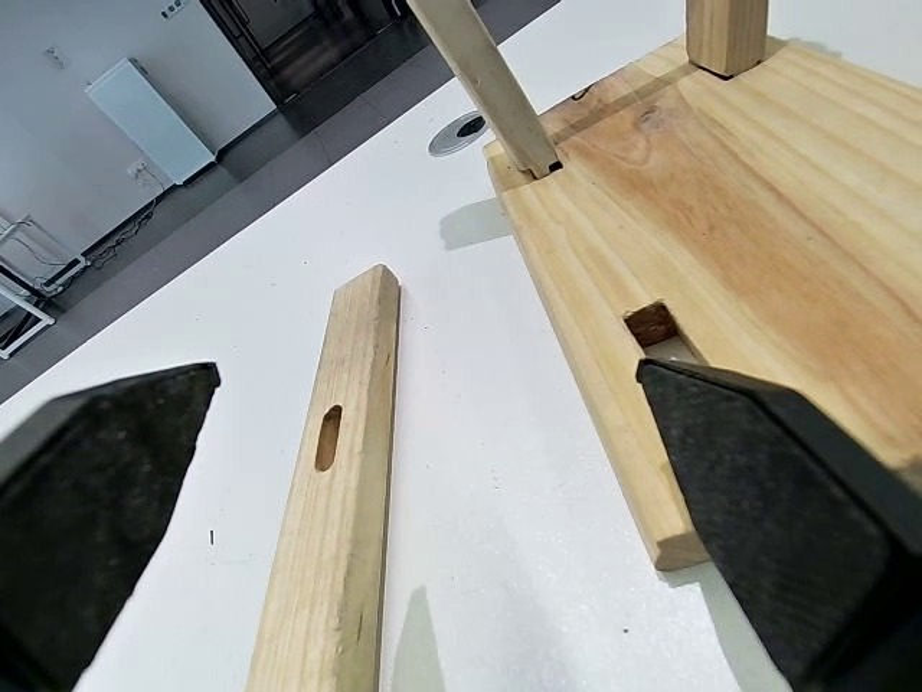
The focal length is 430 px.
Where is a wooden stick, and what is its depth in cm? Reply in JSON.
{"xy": [453, 25], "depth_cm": 18.1}
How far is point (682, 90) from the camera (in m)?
0.22
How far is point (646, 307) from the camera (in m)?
0.15
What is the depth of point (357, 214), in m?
0.38
